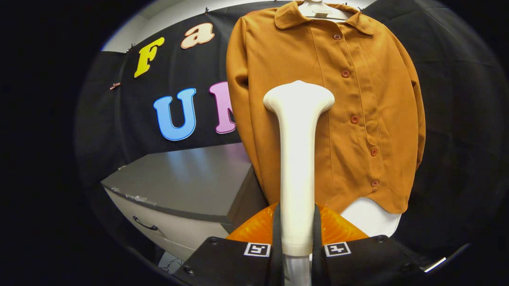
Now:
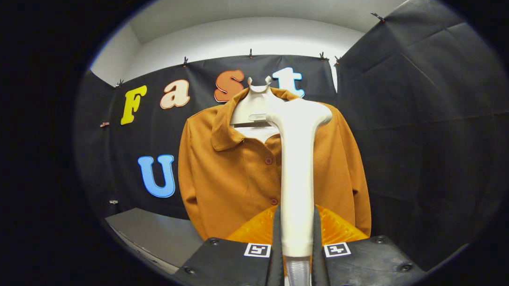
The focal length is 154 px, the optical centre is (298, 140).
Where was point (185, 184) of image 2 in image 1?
[234, 65]
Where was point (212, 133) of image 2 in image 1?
[275, 18]
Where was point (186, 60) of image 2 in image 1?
[207, 10]
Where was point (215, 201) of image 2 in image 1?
[275, 76]
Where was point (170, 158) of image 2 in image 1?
[192, 90]
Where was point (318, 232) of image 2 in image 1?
on the gripper
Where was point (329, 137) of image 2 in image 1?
[384, 37]
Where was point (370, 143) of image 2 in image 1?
hidden
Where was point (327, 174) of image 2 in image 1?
[389, 63]
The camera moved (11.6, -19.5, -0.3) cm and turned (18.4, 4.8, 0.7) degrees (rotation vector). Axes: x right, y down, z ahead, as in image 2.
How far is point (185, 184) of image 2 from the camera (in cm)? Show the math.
In image 1: (234, 65)
Lens distortion: too large to triangulate
Depth: about 26.7 cm
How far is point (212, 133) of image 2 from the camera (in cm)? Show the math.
In image 1: (275, 18)
Lens distortion: too large to triangulate
Depth: about 30.3 cm
